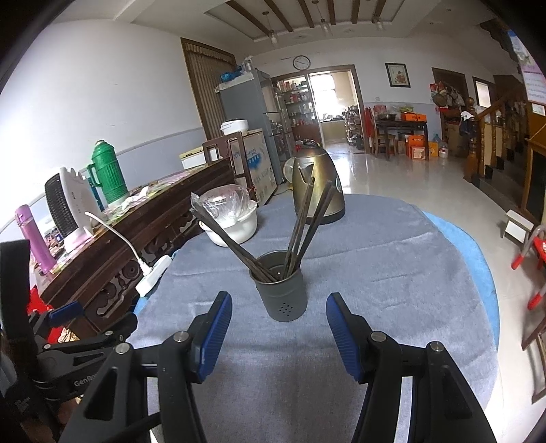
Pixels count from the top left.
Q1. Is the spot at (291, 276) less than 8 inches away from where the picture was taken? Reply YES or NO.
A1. NO

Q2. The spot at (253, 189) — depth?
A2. ~67.0 inches

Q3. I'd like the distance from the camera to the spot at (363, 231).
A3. ~20.4 inches

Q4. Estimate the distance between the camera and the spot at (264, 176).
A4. ~97.2 inches

